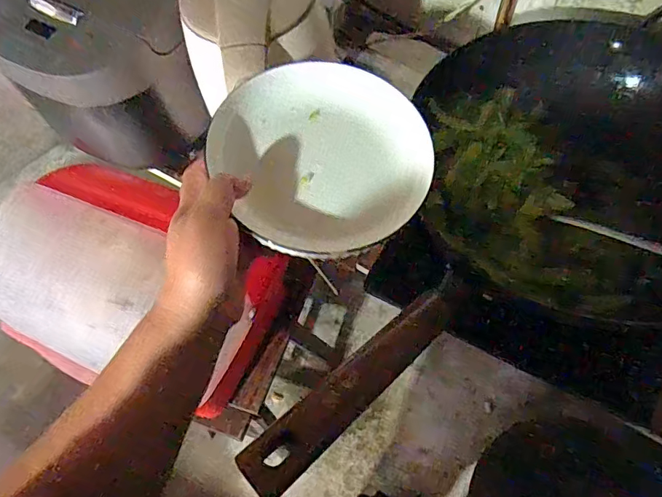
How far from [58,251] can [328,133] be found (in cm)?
45.5

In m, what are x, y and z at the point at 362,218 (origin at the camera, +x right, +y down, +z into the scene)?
(0.024, -0.023, 0.365)

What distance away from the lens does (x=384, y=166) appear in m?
0.38

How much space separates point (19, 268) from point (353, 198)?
1.776 feet

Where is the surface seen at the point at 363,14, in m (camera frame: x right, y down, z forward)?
(0.048, -0.351, 0.711)

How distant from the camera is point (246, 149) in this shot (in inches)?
14.98

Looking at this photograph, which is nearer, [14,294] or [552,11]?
[552,11]

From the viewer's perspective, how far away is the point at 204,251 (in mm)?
314

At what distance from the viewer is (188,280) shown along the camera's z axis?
1.029 ft

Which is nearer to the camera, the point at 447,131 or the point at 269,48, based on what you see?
the point at 269,48

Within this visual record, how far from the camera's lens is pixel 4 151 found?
1697 mm

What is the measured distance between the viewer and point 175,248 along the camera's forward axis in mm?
313

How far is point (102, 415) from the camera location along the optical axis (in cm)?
29.5

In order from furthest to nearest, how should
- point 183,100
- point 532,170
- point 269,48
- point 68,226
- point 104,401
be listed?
1. point 68,226
2. point 183,100
3. point 532,170
4. point 269,48
5. point 104,401

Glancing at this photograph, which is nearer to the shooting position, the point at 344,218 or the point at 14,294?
the point at 344,218

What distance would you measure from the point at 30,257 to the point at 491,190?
1.997 feet

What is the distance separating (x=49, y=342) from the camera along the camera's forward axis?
0.66 m

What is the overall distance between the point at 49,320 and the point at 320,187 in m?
0.49

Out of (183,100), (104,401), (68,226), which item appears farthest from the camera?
(68,226)

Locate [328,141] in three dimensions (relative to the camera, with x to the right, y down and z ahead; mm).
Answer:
(-2, -90, 400)

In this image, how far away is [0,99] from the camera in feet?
5.20

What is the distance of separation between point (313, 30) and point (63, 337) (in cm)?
52.9

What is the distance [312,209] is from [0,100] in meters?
1.70
